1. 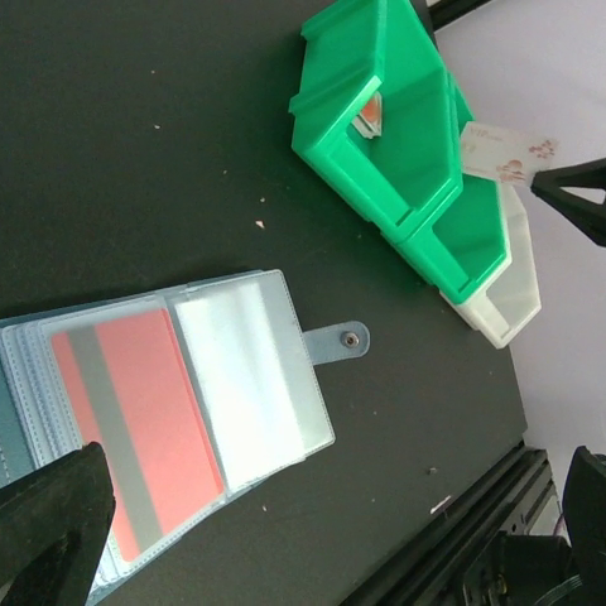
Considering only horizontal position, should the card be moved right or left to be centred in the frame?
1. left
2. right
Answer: 1. left
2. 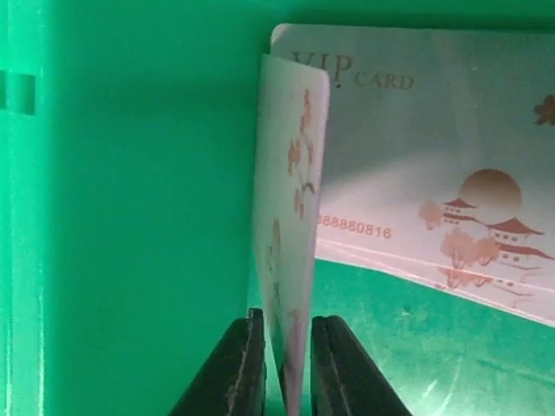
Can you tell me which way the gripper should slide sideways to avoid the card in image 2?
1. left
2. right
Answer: 1. left
